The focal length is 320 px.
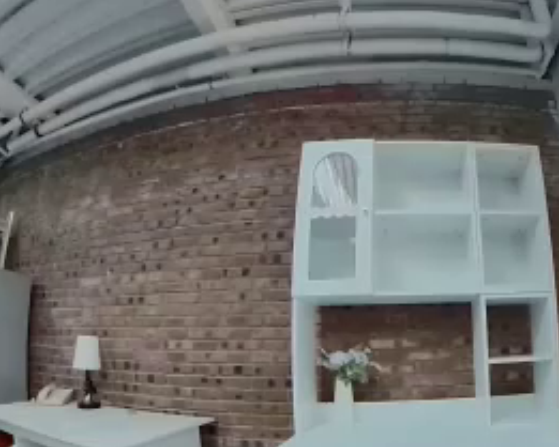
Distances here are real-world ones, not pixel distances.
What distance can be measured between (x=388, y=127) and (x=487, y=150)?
2.103ft

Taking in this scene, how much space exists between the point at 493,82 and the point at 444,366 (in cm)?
169.0

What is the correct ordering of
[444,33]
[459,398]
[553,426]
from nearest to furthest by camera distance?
[553,426], [459,398], [444,33]

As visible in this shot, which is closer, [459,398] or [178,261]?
[459,398]

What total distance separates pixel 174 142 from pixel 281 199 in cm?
90.3

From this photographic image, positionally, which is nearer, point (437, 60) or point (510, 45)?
point (510, 45)

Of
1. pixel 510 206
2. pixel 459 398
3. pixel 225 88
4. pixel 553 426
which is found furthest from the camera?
pixel 225 88

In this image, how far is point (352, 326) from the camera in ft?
4.695

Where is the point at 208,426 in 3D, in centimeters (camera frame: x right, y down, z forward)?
(-43.0, 96.4, 154.7)

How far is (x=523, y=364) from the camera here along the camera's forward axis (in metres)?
1.044

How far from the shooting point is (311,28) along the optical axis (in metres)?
1.607

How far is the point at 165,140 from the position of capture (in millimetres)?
2298

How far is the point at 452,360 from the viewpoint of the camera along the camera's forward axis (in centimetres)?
119.9

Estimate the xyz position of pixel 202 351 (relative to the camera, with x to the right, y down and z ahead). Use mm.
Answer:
(-420, 618, 1685)

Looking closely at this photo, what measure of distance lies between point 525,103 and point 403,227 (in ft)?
3.803

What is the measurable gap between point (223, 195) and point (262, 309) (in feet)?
2.214

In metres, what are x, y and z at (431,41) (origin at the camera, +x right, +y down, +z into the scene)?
(0.672, -0.980, 1.520)

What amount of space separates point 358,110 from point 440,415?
1662mm

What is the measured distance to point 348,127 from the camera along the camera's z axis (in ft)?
6.026

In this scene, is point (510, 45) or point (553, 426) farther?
point (510, 45)

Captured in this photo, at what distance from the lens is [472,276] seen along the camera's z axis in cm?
108.3

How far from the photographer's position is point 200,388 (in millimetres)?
1628

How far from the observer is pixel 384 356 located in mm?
1327
